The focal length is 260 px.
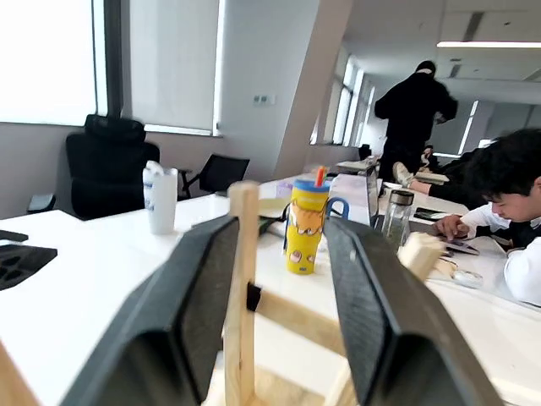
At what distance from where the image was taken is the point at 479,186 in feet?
2.38

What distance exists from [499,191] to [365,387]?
875mm

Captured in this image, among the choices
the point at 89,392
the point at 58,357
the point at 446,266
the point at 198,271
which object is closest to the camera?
the point at 89,392

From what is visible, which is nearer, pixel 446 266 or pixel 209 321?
pixel 209 321

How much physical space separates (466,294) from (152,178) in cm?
82.2

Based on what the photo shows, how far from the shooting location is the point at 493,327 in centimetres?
47.8

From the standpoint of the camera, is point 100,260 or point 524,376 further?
point 100,260

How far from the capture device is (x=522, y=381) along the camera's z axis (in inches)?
14.16

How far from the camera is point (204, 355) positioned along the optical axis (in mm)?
67

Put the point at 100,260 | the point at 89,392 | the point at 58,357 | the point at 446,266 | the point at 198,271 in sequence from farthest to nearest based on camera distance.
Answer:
the point at 446,266 > the point at 100,260 > the point at 58,357 > the point at 198,271 > the point at 89,392

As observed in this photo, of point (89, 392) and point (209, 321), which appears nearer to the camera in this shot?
point (89, 392)

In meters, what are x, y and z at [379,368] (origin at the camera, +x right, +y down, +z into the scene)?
(0.023, 0.033, 0.056)

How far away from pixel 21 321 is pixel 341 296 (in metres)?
0.50

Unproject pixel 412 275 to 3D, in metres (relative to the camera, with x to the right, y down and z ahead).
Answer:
(0.034, 0.015, 0.064)

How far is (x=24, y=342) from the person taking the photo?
0.33 meters

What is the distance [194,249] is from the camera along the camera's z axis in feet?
0.23

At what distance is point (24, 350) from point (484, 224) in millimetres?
1304

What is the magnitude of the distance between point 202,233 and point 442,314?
0.06 m

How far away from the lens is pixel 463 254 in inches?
32.60

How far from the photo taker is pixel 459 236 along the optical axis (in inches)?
35.93

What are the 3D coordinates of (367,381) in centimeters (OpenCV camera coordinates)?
(2.1, 3.9, 6.0)

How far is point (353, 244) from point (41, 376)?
1.334 ft

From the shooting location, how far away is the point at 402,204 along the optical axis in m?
0.73
